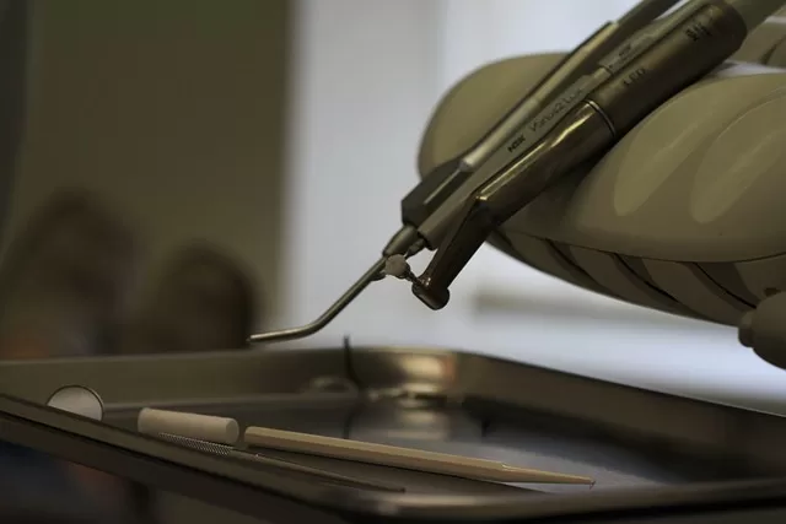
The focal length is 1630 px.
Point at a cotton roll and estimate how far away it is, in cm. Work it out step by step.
Location: (188, 425)
Edge pixels: (138, 419), (240, 432)
Apparent span = sqrt((240 - 138)**2 + (432 - 419)**2) = 103 px
True span ~ 3.6 cm
Depth = focal length * true span / apparent span = 1630 * 3.6 / 103 = 57.0 cm
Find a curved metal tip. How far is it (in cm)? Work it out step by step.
Location: (328, 312)
Edge pixels: (248, 342), (386, 262)
Apparent span = sqrt((386 - 248)**2 + (342 - 262)**2) = 160 px
True span ~ 6.1 cm
Depth = focal length * true span / apparent span = 1630 * 6.1 / 160 = 62.1 cm
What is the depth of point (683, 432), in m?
0.578
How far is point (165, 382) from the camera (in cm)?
68.6
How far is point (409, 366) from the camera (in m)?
0.716
